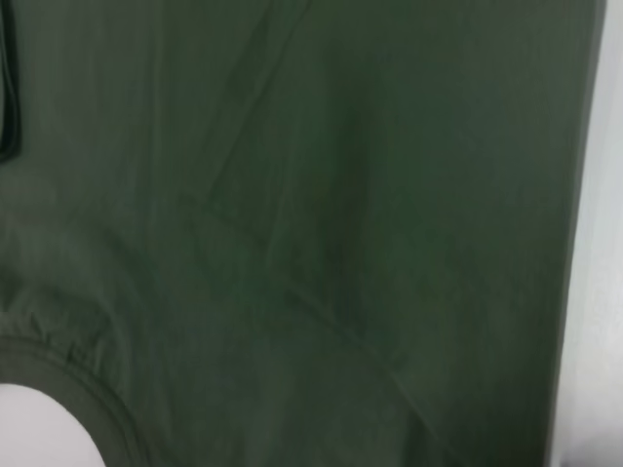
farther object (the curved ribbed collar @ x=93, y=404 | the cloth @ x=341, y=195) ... The curved ribbed collar.
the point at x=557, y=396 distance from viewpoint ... 18.9 cm.
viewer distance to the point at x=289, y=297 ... 24.7 cm.
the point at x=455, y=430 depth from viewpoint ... 20.7 cm.
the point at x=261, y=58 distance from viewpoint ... 26.0 cm.
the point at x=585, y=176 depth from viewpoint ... 18.7 cm.
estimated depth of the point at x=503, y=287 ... 19.9 cm.
